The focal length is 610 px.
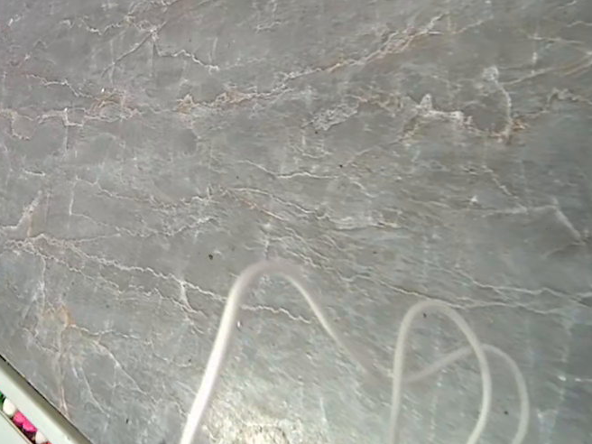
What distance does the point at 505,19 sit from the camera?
0.812 feet

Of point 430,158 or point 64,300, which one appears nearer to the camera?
point 430,158

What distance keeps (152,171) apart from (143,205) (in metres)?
0.018

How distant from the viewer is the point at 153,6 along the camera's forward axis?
0.342 metres

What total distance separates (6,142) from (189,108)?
16.4 cm

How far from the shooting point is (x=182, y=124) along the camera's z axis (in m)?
0.316

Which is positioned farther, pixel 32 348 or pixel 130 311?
pixel 32 348

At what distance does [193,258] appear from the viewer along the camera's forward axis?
0.298 meters

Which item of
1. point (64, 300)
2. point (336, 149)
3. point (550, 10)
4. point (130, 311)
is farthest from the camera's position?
point (64, 300)

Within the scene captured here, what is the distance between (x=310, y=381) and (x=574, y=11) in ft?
0.537

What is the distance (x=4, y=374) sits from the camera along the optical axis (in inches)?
14.05

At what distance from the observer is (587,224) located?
22.6 centimetres

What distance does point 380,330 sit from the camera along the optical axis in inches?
9.92

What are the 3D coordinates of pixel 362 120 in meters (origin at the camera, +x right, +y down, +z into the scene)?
(0.026, -0.042, 0.268)

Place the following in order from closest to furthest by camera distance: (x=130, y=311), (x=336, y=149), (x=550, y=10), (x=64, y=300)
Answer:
(x=550, y=10), (x=336, y=149), (x=130, y=311), (x=64, y=300)

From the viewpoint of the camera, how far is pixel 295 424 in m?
0.262

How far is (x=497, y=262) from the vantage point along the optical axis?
237 millimetres

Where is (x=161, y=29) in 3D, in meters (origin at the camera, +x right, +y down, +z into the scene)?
(-0.078, -0.105, 0.336)

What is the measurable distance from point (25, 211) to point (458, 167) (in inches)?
10.33

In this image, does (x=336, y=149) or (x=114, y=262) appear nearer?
(x=336, y=149)

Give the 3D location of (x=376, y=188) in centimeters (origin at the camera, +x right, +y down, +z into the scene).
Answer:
(3.1, -1.5, 26.1)

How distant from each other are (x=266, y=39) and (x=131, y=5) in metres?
0.109

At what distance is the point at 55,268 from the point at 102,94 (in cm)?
10.3
